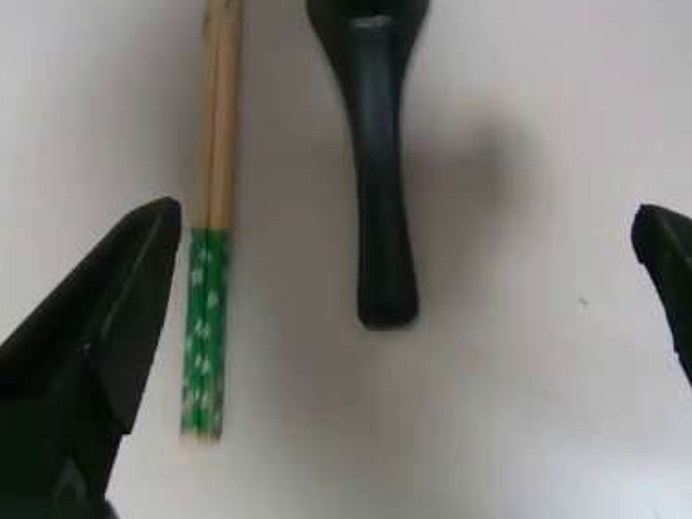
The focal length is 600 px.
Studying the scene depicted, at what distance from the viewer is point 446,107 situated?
0.228 meters

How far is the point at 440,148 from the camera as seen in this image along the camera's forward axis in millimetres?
229

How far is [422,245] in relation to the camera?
229 mm

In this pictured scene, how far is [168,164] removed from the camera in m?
0.242

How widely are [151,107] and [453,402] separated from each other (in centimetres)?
16.6

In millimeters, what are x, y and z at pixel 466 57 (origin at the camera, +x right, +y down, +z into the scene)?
(47, -78, 227)

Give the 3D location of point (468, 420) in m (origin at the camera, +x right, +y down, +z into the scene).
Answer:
(0.046, 0.060, 0.225)

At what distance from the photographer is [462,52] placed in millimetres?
227

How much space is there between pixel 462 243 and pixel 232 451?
0.381 ft

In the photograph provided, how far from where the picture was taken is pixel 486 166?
0.745ft

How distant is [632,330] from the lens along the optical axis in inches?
8.70

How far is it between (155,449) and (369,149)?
0.137m

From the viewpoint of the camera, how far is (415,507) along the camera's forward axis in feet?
0.730

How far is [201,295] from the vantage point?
0.735ft

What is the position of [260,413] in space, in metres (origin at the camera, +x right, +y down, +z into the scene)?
(-0.032, 0.057, 0.229)

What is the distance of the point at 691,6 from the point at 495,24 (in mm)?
75

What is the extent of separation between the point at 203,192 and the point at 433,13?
11.3 centimetres

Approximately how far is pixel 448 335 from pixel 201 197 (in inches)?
4.25
